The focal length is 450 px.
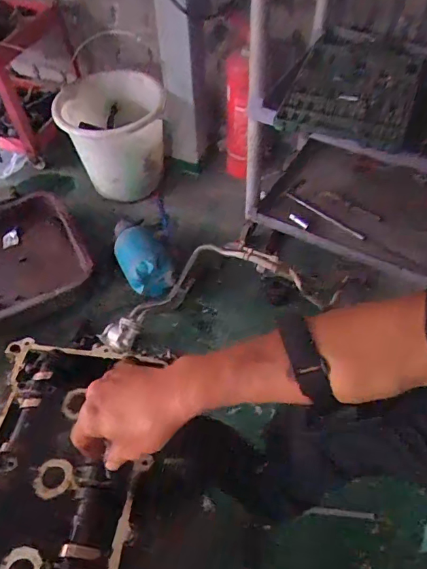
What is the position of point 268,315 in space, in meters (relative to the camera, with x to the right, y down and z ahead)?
(0.157, 0.088, 1.268)

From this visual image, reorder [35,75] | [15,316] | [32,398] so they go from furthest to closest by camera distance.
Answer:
[35,75] → [15,316] → [32,398]

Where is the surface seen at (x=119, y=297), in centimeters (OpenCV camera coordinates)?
(-25.7, 3.6, 122.0)

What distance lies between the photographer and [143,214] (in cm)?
133.9

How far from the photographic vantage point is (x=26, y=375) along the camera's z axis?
538 millimetres

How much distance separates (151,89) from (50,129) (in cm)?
72.6

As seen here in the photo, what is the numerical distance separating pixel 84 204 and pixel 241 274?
60.3 cm

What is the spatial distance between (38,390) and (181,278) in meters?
0.712

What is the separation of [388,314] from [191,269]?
88.0 cm

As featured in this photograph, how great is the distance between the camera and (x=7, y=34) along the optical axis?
4.772 ft

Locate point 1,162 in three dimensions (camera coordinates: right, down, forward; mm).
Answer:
(-698, -402, 1472)

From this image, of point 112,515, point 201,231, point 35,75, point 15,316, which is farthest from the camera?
point 35,75

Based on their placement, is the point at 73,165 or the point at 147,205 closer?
the point at 147,205

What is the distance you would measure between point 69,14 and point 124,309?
35.28 inches

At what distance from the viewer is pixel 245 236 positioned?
1219mm

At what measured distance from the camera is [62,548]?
16.42 inches

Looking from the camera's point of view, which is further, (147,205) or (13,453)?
(147,205)

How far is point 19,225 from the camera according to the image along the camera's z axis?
4.531ft

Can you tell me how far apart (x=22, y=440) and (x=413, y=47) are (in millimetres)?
490

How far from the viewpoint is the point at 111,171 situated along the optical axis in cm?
133.6

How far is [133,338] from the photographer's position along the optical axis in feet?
3.655

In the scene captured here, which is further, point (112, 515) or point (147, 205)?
point (147, 205)

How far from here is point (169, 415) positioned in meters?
0.374
